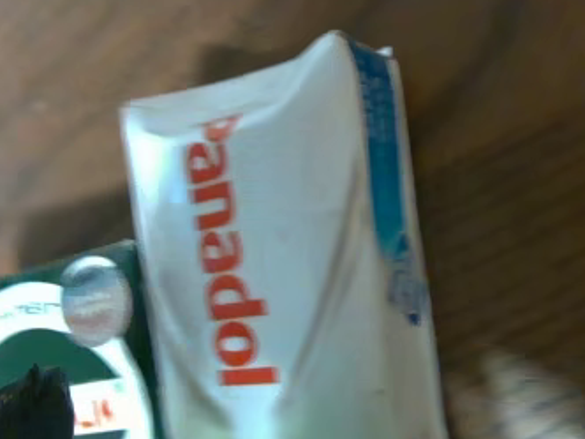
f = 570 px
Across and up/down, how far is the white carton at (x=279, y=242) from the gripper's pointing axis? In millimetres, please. left 12 / up 27
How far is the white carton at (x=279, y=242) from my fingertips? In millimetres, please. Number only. 31
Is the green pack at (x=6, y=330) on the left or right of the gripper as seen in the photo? left
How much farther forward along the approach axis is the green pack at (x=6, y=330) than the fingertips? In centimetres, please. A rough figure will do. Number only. 3
